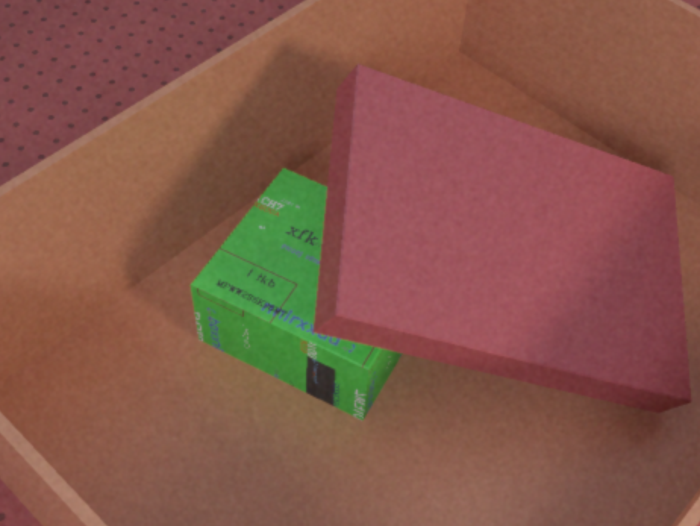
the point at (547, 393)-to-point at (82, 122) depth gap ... 4 inches
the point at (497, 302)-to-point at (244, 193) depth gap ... 5 inches
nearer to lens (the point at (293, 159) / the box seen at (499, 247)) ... the box seen at (499, 247)
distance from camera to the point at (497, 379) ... 20 inches
